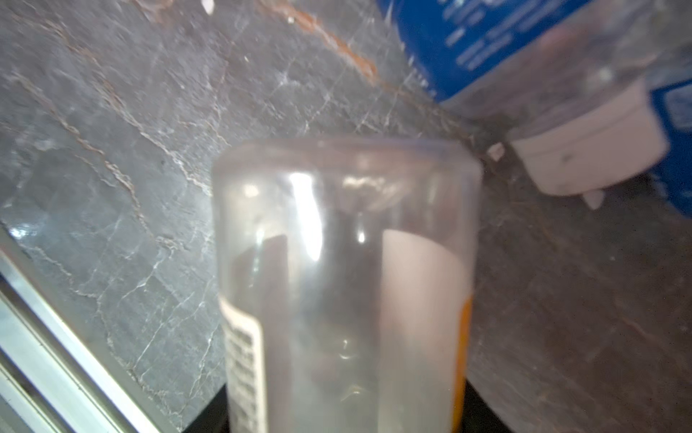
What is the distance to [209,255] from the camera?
0.121 meters

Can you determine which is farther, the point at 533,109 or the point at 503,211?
the point at 503,211

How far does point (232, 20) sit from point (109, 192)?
0.098 metres

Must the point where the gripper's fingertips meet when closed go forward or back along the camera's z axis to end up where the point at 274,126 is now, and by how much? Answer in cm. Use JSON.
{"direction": "forward", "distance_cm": 1.9}

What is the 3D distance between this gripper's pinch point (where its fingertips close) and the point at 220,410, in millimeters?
42

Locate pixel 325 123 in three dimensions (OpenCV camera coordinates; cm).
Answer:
(-0.7, -3.7, 11.2)

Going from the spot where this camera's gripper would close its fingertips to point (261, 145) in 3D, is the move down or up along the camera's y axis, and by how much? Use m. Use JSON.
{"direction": "up", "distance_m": 0.079}

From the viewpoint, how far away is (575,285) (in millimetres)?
114

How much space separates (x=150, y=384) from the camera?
130 mm

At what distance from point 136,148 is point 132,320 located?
83mm

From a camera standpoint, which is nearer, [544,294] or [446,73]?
[446,73]

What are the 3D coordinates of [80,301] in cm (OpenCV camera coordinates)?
(-13.7, 4.5, 12.7)

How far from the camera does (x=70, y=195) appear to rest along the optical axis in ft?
0.399

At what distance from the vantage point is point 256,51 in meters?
0.110

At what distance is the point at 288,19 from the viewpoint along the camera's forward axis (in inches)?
4.25

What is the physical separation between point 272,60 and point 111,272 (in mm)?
128

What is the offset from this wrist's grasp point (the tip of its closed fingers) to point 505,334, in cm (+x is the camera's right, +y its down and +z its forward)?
(8.0, 0.6, 2.3)

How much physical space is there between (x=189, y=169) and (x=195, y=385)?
87 mm

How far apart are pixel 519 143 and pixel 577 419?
0.138 m

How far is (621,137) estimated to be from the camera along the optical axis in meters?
0.063

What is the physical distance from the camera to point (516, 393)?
12.0 centimetres

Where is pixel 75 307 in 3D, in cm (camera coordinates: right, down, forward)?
(-14.0, 4.8, 12.8)

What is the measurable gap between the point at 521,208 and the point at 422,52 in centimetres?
8.3

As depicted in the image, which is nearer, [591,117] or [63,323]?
[591,117]

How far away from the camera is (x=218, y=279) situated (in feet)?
0.395
